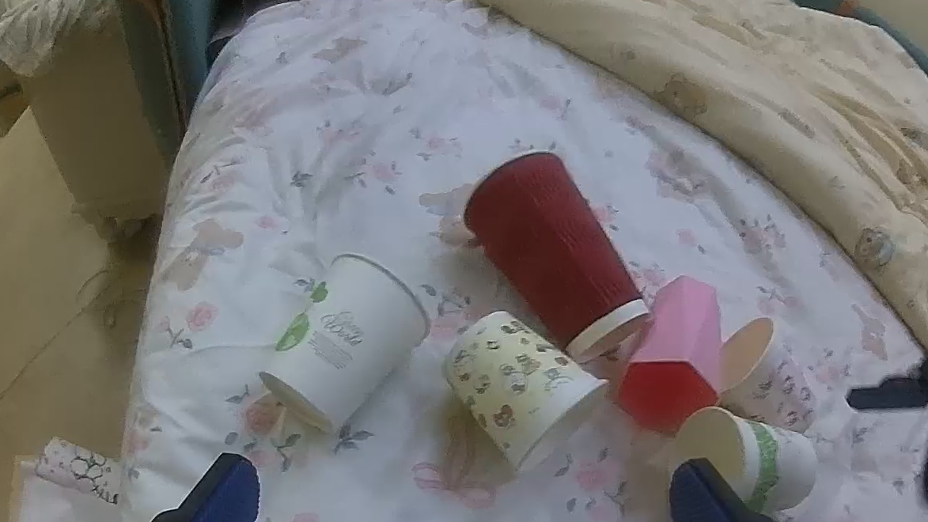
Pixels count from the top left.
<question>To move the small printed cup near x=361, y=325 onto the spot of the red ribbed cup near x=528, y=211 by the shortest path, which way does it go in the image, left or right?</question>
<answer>right</answer>
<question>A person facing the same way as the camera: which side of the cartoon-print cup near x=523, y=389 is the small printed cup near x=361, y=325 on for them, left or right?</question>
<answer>left</answer>
